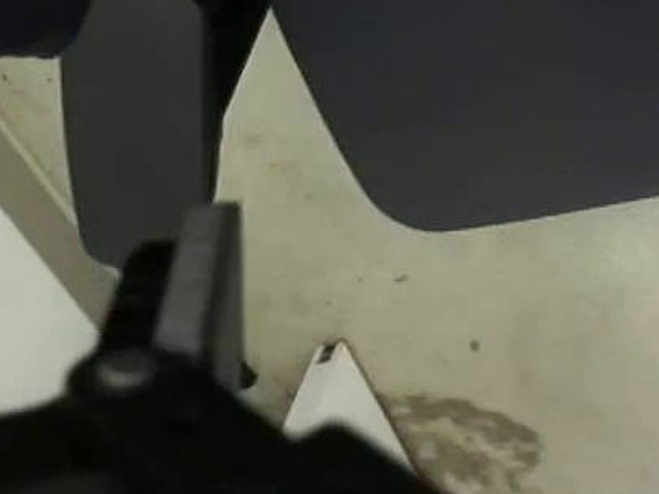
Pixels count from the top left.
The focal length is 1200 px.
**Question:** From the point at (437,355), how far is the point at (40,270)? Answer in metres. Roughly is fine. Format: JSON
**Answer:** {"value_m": 0.59}

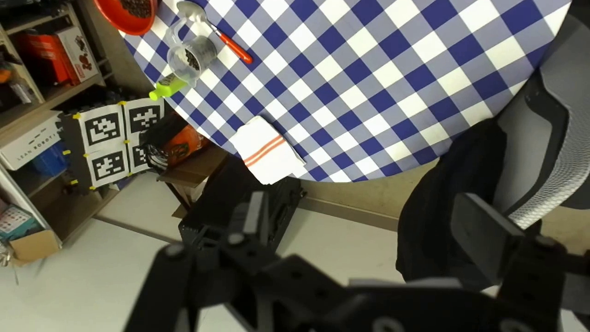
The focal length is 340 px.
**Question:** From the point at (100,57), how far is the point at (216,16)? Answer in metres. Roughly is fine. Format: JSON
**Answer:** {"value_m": 1.66}

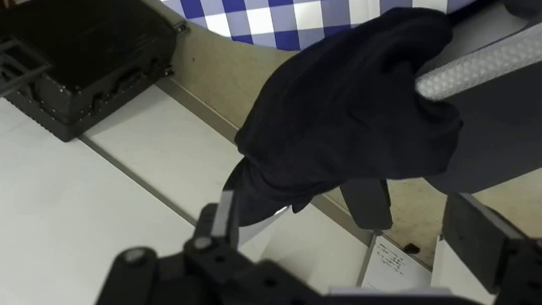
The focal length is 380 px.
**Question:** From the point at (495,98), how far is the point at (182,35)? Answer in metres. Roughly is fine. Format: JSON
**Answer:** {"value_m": 1.27}

